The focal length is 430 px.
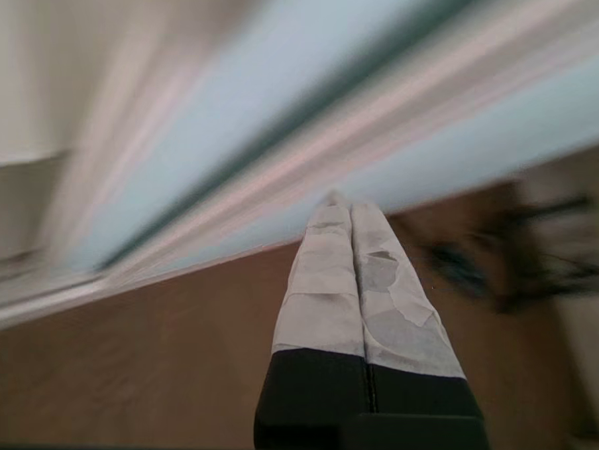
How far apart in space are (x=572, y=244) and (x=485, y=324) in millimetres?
684

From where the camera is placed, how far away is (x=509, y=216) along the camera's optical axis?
1.785 metres

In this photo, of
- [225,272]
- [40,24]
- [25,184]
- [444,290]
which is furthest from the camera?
[444,290]

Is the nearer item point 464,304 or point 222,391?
point 222,391

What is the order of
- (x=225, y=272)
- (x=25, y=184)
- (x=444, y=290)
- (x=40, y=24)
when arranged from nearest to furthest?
1. (x=40, y=24)
2. (x=25, y=184)
3. (x=225, y=272)
4. (x=444, y=290)

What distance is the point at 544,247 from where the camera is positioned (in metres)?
1.969

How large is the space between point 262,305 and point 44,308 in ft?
1.510

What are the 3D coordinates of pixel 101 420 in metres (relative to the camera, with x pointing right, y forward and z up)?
(-0.362, 0.772, -0.357)

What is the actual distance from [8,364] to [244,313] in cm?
45.7

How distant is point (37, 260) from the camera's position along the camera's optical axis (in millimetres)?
698

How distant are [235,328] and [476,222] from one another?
1.162m

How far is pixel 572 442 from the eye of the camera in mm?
1720

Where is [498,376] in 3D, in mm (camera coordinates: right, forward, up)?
(729, 1531, -555)

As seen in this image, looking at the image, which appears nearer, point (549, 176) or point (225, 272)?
point (225, 272)

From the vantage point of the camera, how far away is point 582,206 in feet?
5.155

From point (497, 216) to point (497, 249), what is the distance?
0.518ft

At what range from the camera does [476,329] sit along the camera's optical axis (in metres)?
1.522

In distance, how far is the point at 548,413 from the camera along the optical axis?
65.76 inches

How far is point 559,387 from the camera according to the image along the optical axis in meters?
1.770

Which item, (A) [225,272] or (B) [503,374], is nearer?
(A) [225,272]

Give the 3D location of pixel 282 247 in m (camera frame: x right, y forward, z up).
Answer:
(-0.044, 1.103, -0.059)

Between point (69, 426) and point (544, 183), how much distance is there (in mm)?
1990

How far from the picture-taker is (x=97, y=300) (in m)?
0.818
